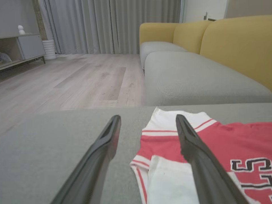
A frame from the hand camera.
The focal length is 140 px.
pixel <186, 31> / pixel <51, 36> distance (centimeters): 291.7
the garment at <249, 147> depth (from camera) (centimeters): 21.5
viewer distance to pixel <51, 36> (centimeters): 319.5
